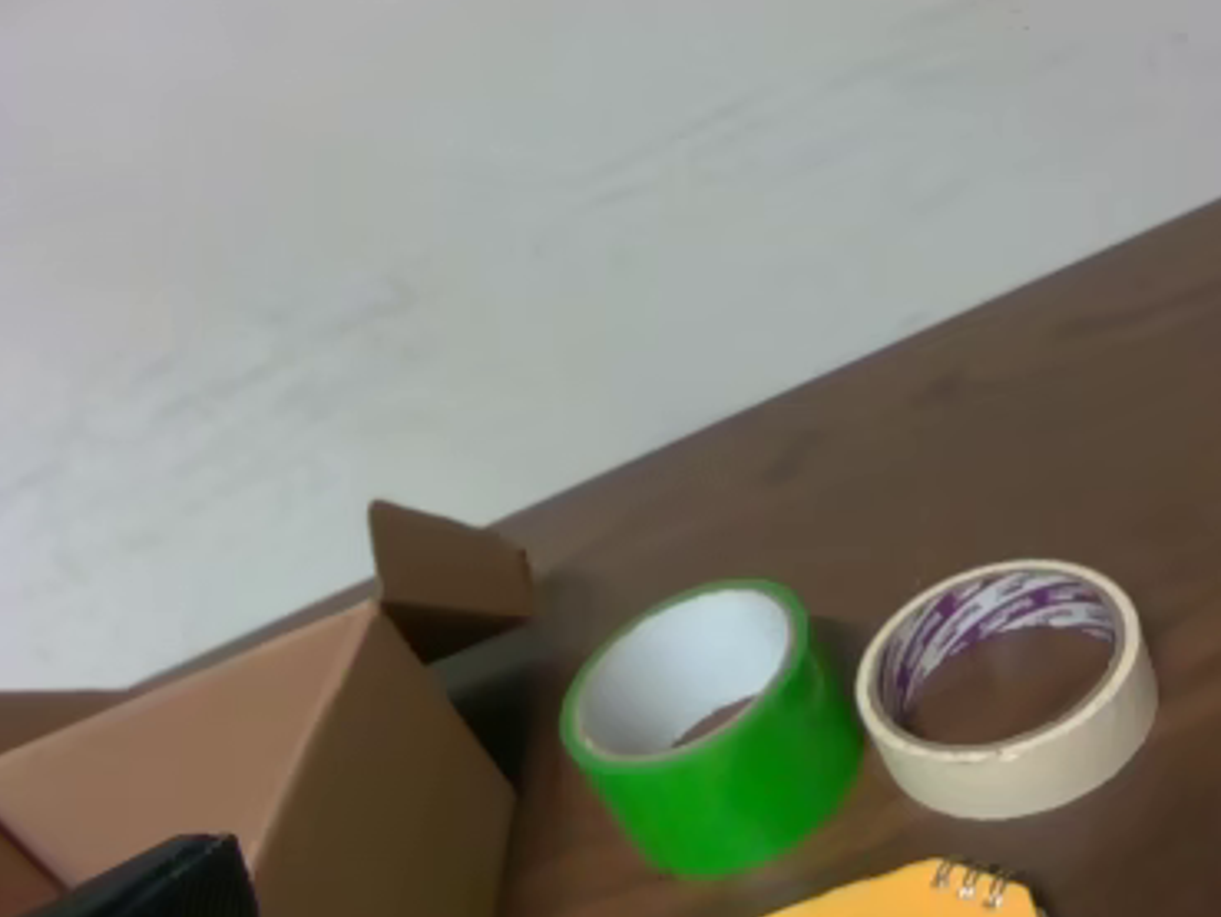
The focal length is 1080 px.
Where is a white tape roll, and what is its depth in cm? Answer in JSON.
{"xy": [1017, 776], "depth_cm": 30.1}
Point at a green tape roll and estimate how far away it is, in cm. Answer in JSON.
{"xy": [723, 799], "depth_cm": 32.0}
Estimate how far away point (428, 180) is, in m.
0.55
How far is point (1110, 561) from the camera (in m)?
0.38
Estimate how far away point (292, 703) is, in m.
0.38
